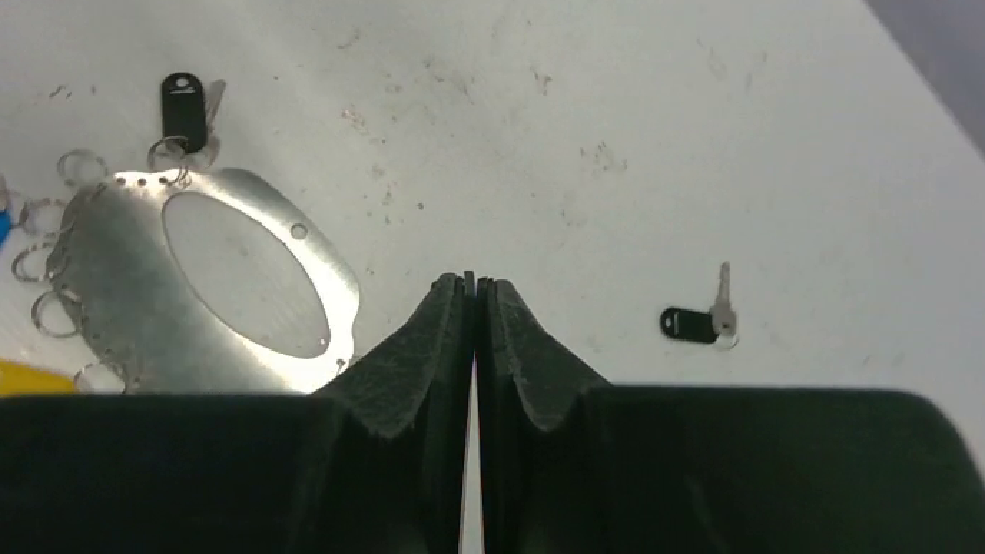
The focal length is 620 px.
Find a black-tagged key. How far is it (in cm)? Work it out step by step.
Pixel: (183, 103)
Edge pixels: (183, 73), (186, 152)
Apparent size = sqrt((186 - 183)**2 + (152 - 73)**2) = 79 px
Real size ~ 4.5 cm
Depth = focal length * real size / apparent size = 620 * 4.5 / 79 = 35.3 cm
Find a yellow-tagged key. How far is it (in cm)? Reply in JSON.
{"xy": [2, 378], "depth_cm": 28.2}
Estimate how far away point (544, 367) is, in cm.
8.8
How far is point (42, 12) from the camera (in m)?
0.327
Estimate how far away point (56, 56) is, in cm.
32.4
